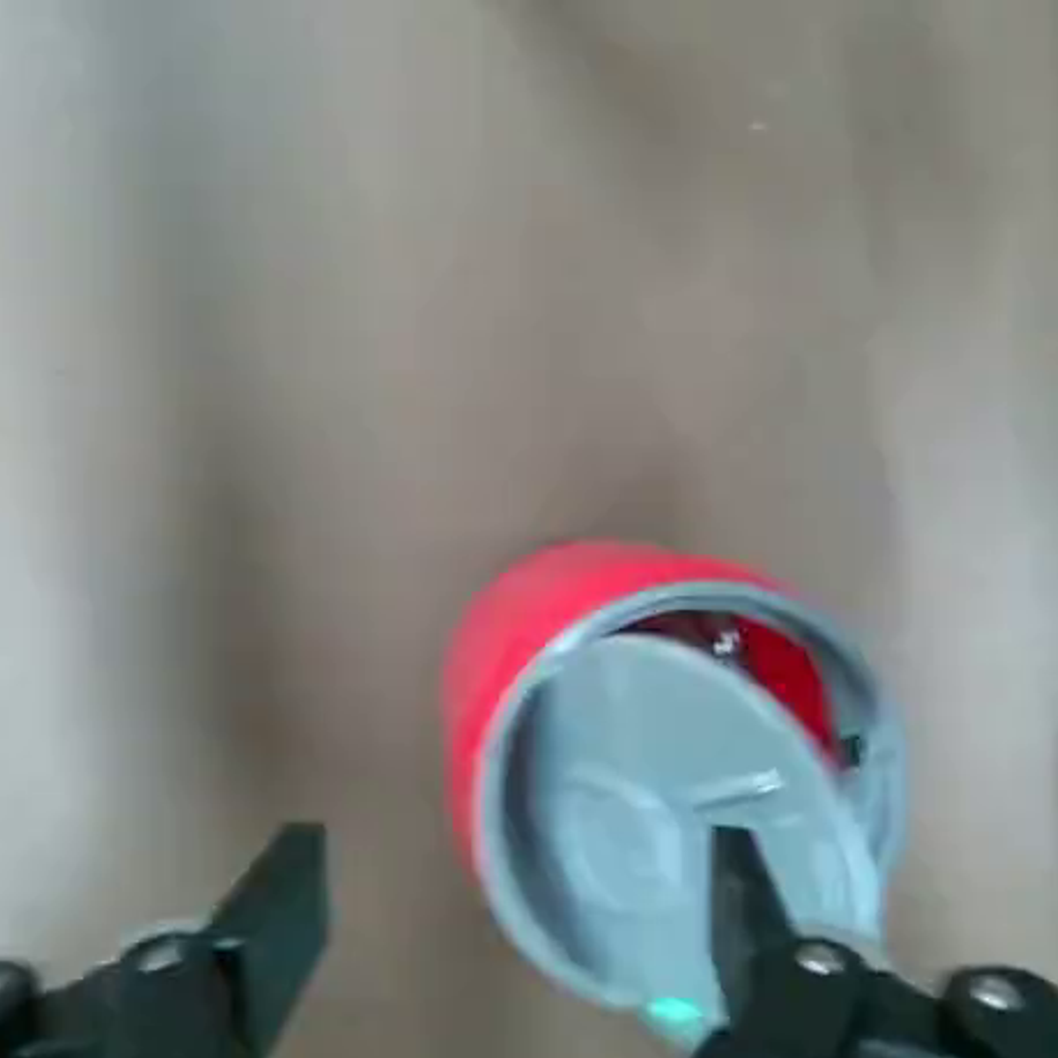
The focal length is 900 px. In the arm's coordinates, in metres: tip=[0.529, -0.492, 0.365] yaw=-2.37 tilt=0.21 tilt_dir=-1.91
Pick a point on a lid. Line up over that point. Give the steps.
Lid: at (647, 740)
Spot straight below the gripper: (442, 636)
Gap right in the picture ≈ 0.067 m
Gap up in the picture ≈ -0.019 m
Picture right, in the arm's axes = (cos(yaw), sin(yaw)) = (cos(-2.37), sin(-2.37)) = (-0.717, -0.697)
Picture up, in the arm's axes = (-sin(yaw), cos(yaw)) = (0.697, -0.717)
Move = gap right * picture right + gap up * picture up = 0.067 * (-0.717, -0.697) + (-0.019) * (0.697, -0.717) = (-0.061, -0.033) m
Goal = tip + move = (0.529, -0.492) + (-0.061, -0.033) = (0.468, -0.525) m
Distance to move = sqrt((-0.061)^2 + (-0.033)^2) = 0.069 m
Lined up before moving (within 0.02 m)? 0.069 >= 0.02, so no
